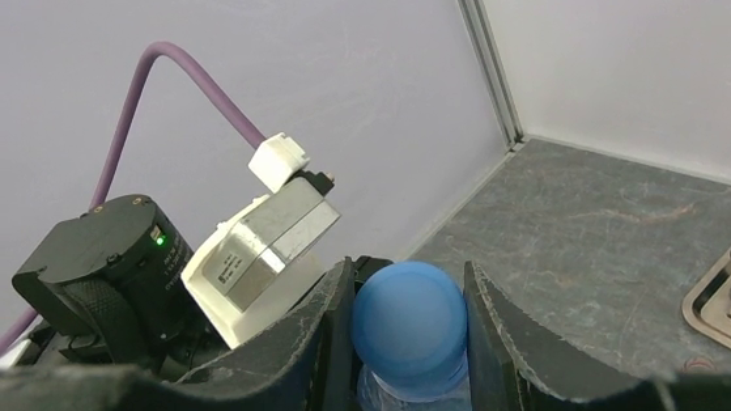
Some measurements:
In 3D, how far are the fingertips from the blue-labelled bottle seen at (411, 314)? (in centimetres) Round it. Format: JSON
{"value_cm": 2}
